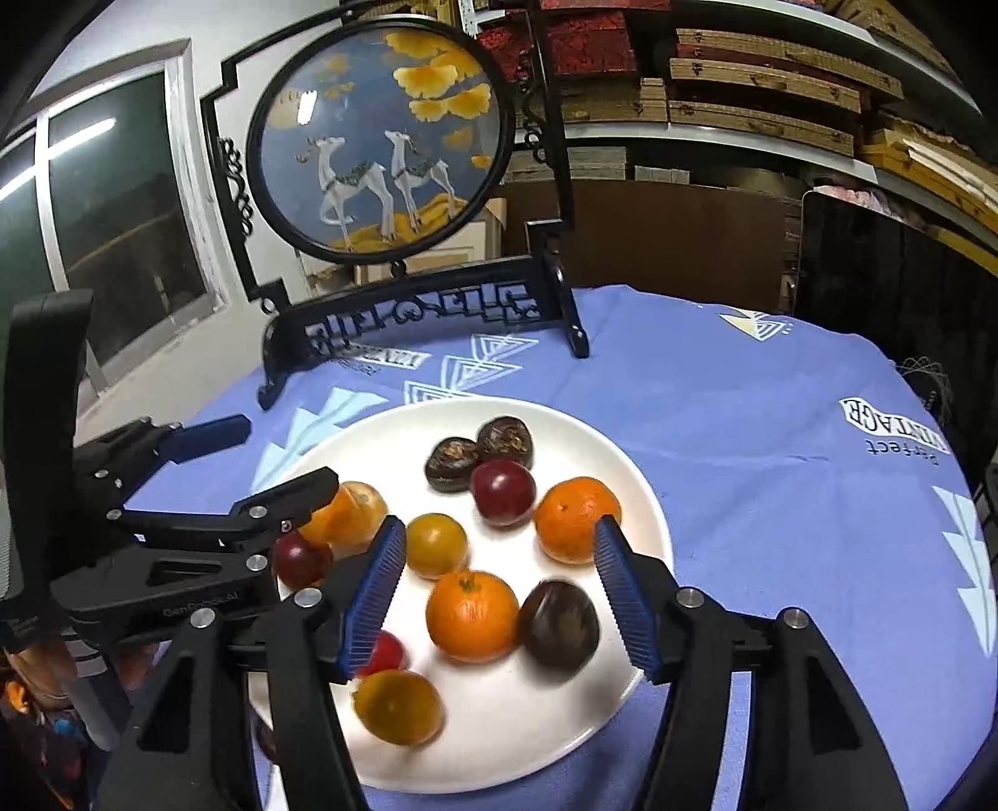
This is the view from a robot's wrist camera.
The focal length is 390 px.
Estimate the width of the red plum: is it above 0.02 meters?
Yes.

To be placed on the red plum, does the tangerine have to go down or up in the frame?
up

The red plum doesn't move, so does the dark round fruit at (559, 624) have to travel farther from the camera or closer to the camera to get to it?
farther

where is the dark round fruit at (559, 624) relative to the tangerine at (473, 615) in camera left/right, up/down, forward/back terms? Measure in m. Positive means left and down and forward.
-0.04, 0.00, 0.00

